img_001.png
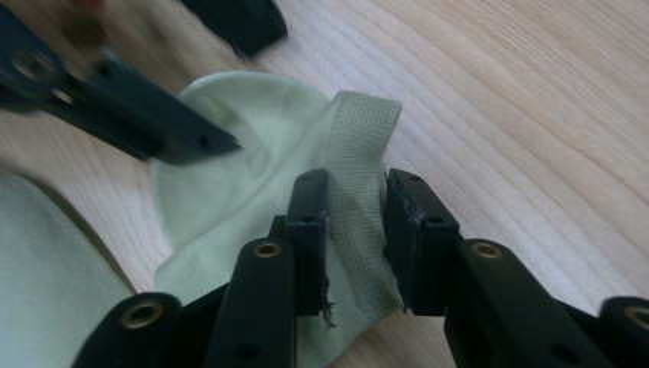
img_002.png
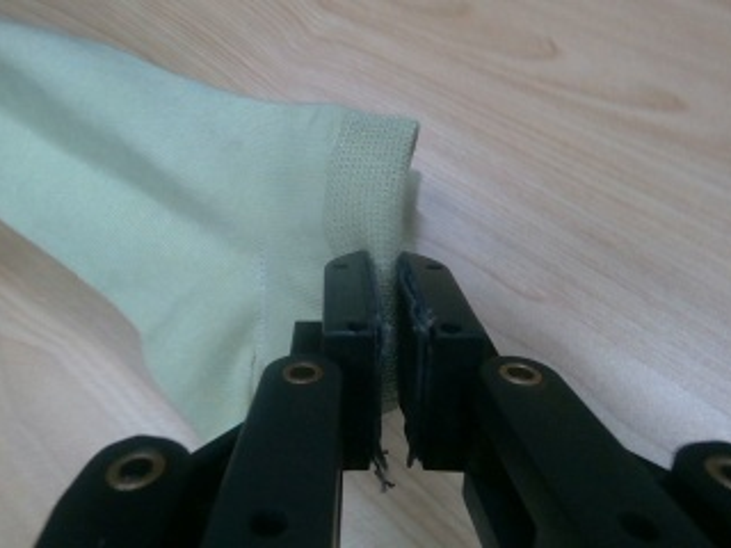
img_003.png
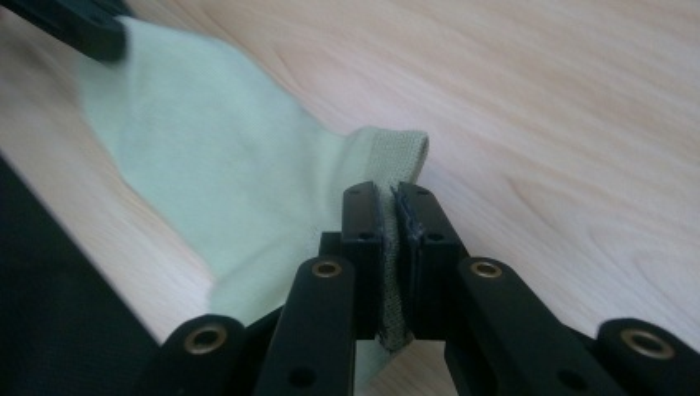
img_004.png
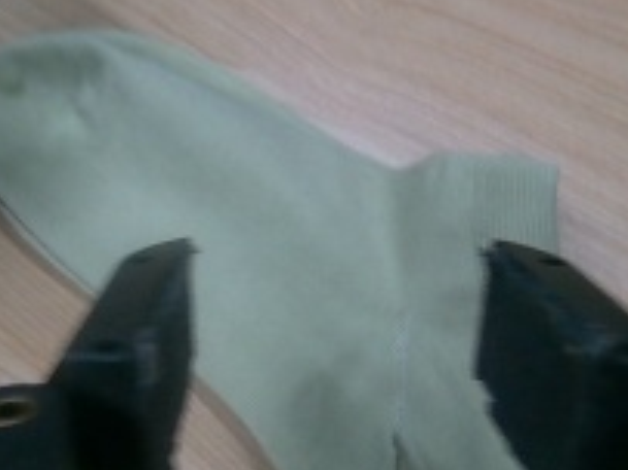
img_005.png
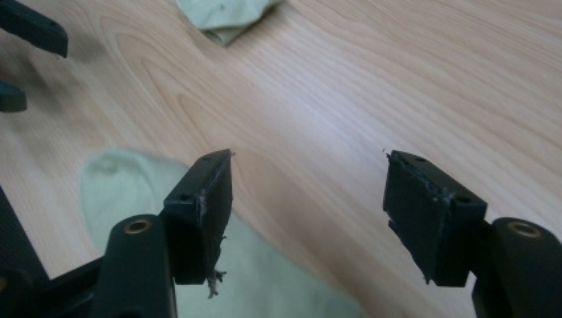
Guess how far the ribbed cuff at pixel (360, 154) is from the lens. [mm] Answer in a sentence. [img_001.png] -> Relative to the camera, the ribbed cuff at pixel (360, 154) sits at a depth of 89 mm.
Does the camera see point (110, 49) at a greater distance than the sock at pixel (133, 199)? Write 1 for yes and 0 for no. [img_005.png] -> 1
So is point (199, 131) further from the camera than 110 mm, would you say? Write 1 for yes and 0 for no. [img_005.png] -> 1
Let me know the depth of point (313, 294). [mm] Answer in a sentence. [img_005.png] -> Point (313, 294) has a depth from the camera of 139 mm.
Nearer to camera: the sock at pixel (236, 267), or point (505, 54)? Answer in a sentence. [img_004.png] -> Comparing the sock at pixel (236, 267) and point (505, 54), the smaller distance from the camera belongs to the sock at pixel (236, 267).
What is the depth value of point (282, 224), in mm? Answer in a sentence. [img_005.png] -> The estimated depth of point (282, 224) from the camera is 160 mm.
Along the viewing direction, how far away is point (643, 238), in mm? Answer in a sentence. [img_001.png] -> Looking through the camera, point (643, 238) is about 113 mm away.
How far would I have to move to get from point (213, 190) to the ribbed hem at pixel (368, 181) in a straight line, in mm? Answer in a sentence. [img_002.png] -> The distance from point (213, 190) to the ribbed hem at pixel (368, 181) is 57 mm.
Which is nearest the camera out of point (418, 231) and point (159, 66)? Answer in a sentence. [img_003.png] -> Comparing point (418, 231) and point (159, 66), the smaller distance from the camera belongs to point (418, 231).
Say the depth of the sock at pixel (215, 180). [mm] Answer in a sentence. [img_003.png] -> The picture puts the sock at pixel (215, 180) at a depth of 133 mm.
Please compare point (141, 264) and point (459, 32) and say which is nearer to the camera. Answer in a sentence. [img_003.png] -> Looking at point (141, 264) and point (459, 32), the camera sits closer to point (141, 264).
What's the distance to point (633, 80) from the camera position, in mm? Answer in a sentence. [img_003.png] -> Point (633, 80) sits 148 mm from the camera.
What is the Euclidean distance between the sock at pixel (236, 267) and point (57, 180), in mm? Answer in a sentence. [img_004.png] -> As the crow flies, the sock at pixel (236, 267) to point (57, 180) is 66 mm.
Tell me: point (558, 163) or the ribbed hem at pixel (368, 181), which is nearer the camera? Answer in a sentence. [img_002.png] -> In the depth comparison of point (558, 163) and the ribbed hem at pixel (368, 181), the closer one is the ribbed hem at pixel (368, 181).
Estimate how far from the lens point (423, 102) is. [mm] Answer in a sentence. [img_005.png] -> Seen from the camera, point (423, 102) lies at a depth of 179 mm.
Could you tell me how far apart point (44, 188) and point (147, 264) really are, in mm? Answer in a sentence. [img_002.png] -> Point (147, 264) lies at a distance from point (44, 188) of about 47 mm.
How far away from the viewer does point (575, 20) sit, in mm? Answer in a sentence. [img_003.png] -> In camera coordinates, point (575, 20) has a depth of 164 mm.
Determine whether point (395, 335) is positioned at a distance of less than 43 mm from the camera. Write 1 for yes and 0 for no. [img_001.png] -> 0
